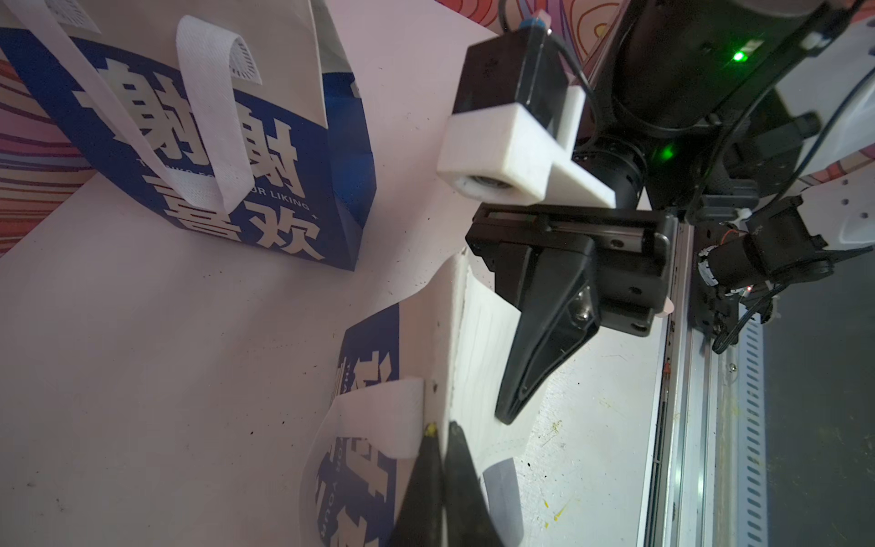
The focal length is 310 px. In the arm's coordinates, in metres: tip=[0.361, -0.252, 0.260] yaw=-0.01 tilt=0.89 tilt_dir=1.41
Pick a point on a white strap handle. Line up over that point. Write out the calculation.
White strap handle: pixel (205, 42)
Going straight down, the gripper lands at: (395, 418)
Error right in the picture ≈ -0.114 m
Error up in the picture ≈ 0.161 m
Picture right, in the arm's axes = (cos(yaw), sin(yaw)) = (cos(-0.01), sin(-0.01)) = (1.000, -0.010)
Picture up, in the arm's axes = (-sin(yaw), cos(yaw)) = (0.010, 1.000)
Move = error right × picture right + error up × picture up = -0.114 × (1.000, -0.010) + 0.161 × (0.010, 1.000) = (-0.112, 0.162) m
New position = tip + move = (0.361, -0.252) + (-0.112, 0.162) = (0.249, -0.090) m
Length of the move = √((-0.112)² + 0.162²) = 0.197 m
Lined up before moving (within 0.02 m)? 0.197 ≥ 0.02, so no
